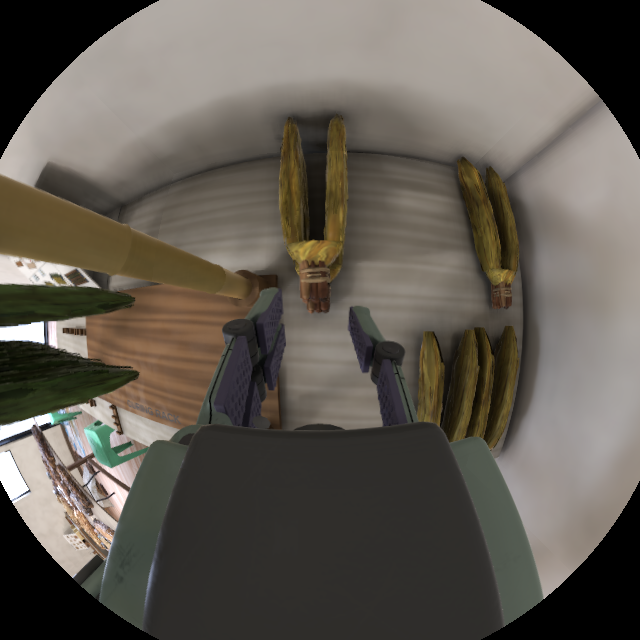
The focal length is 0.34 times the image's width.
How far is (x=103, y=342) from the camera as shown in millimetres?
273

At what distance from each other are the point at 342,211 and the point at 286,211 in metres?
0.047

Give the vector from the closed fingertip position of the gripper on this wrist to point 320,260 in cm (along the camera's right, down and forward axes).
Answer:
(0.3, -5.6, 4.2)

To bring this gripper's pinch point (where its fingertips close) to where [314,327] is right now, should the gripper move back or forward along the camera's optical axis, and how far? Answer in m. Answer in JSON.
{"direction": "forward", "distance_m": 0.123}

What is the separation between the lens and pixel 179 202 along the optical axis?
26.8 centimetres

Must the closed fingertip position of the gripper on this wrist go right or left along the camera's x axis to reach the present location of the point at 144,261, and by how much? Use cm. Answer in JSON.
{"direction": "left", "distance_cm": 7.5}

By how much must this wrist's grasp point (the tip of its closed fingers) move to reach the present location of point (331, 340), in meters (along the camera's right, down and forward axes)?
(0.016, 0.017, 0.122)

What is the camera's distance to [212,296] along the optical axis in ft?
0.833

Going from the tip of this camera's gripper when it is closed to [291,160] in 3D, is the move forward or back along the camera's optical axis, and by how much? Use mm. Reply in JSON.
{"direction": "forward", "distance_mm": 30}

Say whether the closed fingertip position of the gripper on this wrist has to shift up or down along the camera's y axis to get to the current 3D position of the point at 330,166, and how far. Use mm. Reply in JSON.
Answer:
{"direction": "up", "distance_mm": 147}

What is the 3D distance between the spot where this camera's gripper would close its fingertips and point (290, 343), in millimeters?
132

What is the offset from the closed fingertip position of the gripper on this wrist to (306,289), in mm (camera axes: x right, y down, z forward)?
(-9, -32, 43)

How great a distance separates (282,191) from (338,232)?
63mm

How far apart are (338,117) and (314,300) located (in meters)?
0.216

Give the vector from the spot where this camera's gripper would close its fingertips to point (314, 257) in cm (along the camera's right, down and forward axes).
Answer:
(-0.2, -5.9, 4.2)

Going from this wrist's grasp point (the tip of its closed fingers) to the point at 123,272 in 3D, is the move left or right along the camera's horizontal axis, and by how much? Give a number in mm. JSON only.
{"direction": "left", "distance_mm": 82}

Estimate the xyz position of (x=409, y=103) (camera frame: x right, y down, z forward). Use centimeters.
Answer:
(10.3, -25.0, 14.3)

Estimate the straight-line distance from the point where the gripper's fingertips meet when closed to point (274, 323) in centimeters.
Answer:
2.8

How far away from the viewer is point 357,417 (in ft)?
0.833

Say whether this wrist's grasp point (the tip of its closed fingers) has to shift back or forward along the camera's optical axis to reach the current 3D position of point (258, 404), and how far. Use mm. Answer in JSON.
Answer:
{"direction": "back", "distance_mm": 34}
